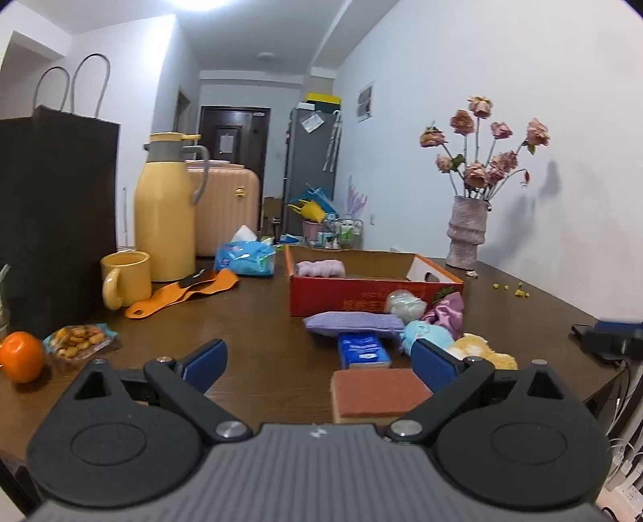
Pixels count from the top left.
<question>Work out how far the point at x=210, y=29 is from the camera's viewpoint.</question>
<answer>around 243.2 centimeters</answer>
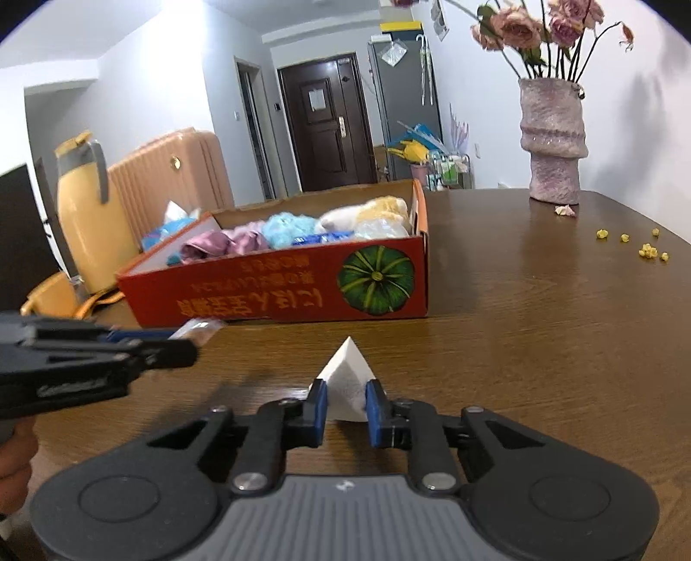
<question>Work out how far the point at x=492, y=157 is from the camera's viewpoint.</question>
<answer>around 137.1 centimeters</answer>
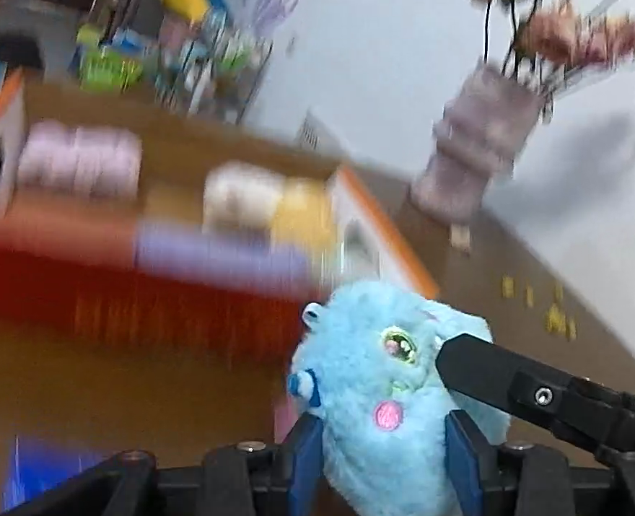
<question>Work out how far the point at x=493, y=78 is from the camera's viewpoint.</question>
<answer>around 70.0 centimeters</answer>
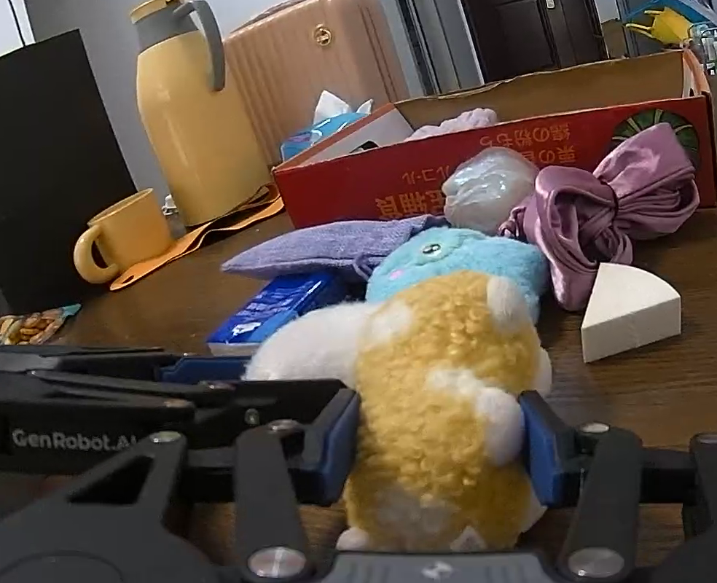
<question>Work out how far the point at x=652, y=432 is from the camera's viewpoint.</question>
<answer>around 15.8 centimeters</answer>
